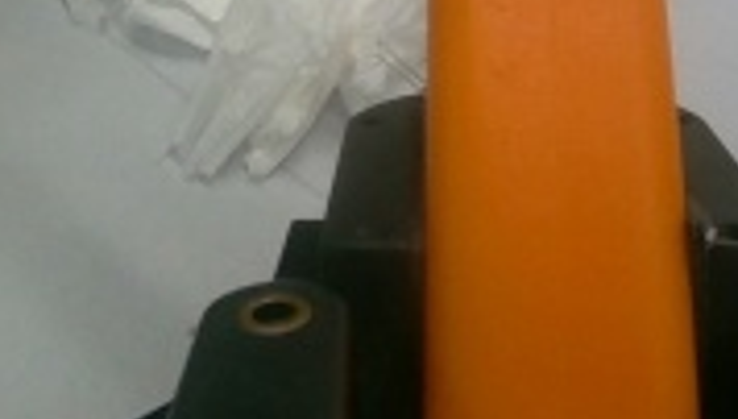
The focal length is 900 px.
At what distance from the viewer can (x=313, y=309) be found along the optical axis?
0.074 meters

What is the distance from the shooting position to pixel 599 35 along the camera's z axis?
0.265 ft

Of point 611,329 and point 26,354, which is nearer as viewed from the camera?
point 611,329

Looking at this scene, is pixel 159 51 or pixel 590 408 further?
pixel 159 51

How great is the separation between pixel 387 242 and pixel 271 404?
0.020m

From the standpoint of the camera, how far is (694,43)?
26.2cm

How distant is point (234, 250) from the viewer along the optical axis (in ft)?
0.771

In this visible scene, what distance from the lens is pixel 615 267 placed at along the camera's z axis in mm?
75

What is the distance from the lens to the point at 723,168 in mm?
86

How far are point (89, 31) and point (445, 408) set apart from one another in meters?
0.243

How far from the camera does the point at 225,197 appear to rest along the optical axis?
0.245 metres

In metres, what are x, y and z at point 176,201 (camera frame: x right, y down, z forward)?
(-0.051, -0.003, 0.246)

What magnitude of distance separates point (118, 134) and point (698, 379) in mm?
212

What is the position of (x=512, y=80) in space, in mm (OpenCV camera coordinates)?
(13, -12, 81)

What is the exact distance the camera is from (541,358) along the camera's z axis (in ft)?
0.242

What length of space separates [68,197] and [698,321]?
0.672ft

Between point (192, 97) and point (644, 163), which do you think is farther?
point (192, 97)

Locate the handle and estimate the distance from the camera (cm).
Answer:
(557, 201), 7.7 cm
